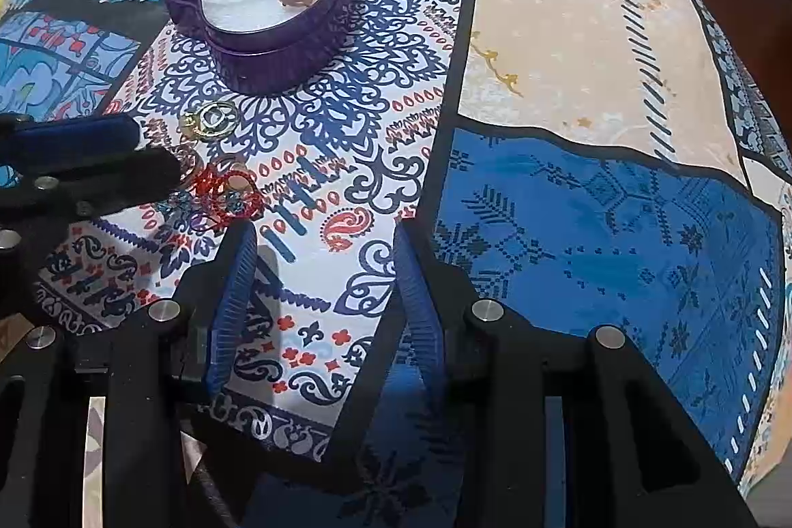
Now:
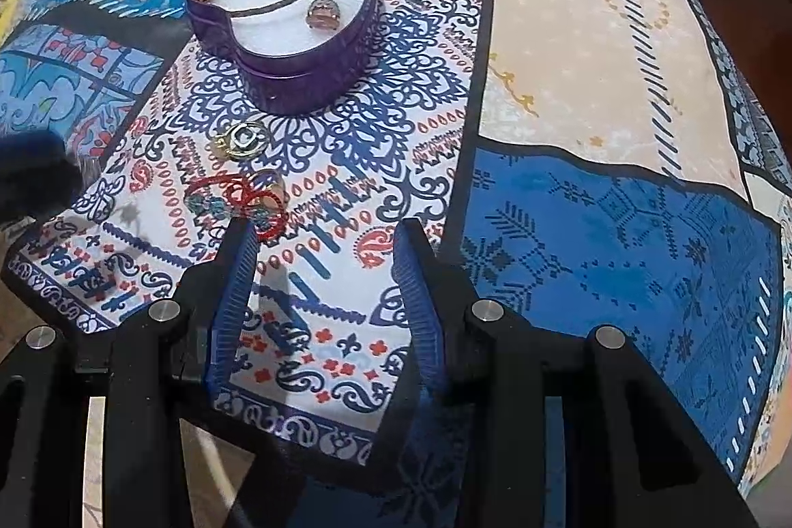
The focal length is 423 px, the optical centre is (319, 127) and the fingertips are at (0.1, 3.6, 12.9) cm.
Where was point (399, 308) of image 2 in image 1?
[366, 297]
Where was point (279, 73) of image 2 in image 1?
[248, 50]
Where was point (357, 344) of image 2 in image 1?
[320, 333]
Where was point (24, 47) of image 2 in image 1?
[6, 34]
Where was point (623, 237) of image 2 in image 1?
[612, 222]
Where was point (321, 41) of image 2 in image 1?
[291, 16]
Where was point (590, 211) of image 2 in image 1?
[576, 195]
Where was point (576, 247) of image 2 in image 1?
[560, 232]
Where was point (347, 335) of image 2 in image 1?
[310, 323]
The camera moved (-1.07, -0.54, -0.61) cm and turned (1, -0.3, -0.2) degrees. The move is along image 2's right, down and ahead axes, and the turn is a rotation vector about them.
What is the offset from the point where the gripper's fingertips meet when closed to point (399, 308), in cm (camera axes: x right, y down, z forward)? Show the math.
In image 1: (366, 297)
Lens distortion: too large to triangulate
Estimated depth: about 12.0 cm
Right of the camera: about 2.5 cm
Down from the camera: about 5.6 cm
From the fingertips = (right, down, depth) - fingertips = (2.5, 5.6, 12.0) - (0.1, 3.6, 12.9) = (2.4, 2.0, -0.9) cm
Between the fingers? maybe
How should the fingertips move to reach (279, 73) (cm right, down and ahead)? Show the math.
In image 1: (248, 50)
Lens distortion: small
With the camera's turn undone = (248, 50) rotated by (-1, 0.3, 0.2) degrees = (251, 57)
Disparity in x = 251 - 279 = -28 px
Pixels from centre = 251 - 319 = -68 px
Depth = (focal length * move right - pixels from centre * move ahead) / disparity = (423 * (-1.07) - (-68) * (-0.61)) / (-28) = (-452.61 - 41.48) / (-28) = -494.09 / (-28) = 17.6 cm
Right of the camera = (x - centre x) * depth / focal length = (279 - 319) * 17.6 / 423 = -1.7 cm
Down from the camera = (y - centre y) * depth / focal length = (73 - 127) * 17.6 / 423 = -2.2 cm
From the fingertips = (right, down, depth) - fingertips = (-1.7, -2.2, 17.6) - (0.1, 3.6, 12.9) = (-1.8, -5.8, 4.7) cm
Between the fingers? no
